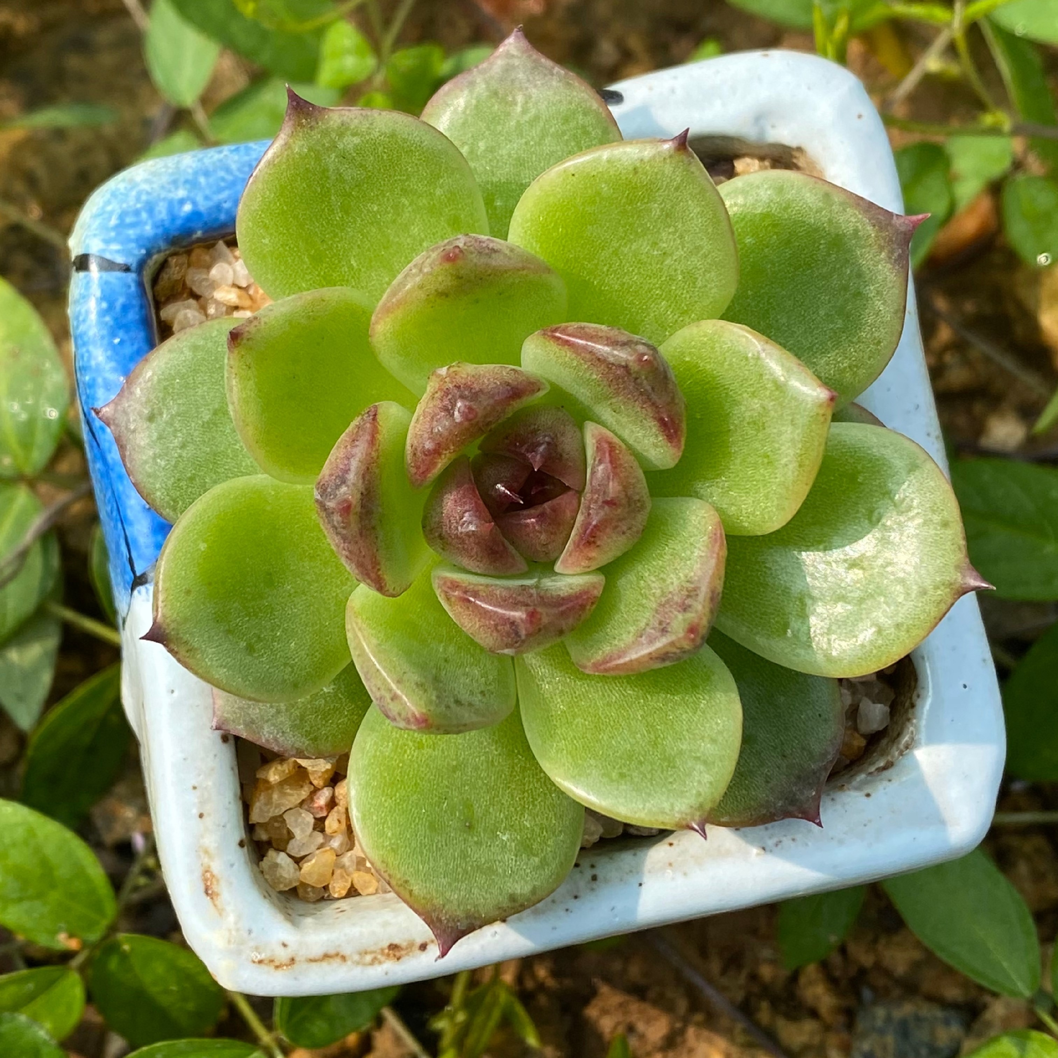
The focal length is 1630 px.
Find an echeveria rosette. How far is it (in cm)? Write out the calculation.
Pixel: (538, 484)
Edge pixels: (291, 103), (767, 820)
Apparent size = √((767 − 291)² + (820 − 103)²) = 861 px
Physical size ≈ 7.3 cm
Distance from the camera = focal length × physical size / apparent size = 1630 × 7.3 / 861 = 13.8 cm
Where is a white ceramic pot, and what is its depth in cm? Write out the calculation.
Pixel: (632, 871)
Edge pixels: (270, 991), (917, 325)
Apparent size = √((917 − 270)² + (991 − 325)²) = 929 px
Physical size ≈ 8.7 cm
Distance from the camera = focal length × physical size / apparent size = 1630 × 8.7 / 929 = 15.3 cm
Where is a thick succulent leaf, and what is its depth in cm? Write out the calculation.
Pixel: (852, 562)
Edge pixels: (763, 655), (938, 467)
Apparent size = √((938 − 763)² + (655 − 467)²) = 257 px
Physical size ≈ 2.2 cm
Distance from the camera = focal length × physical size / apparent size = 1630 × 2.2 / 257 = 14.0 cm
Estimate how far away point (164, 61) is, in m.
0.22
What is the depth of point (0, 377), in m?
0.20
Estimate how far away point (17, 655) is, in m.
0.22
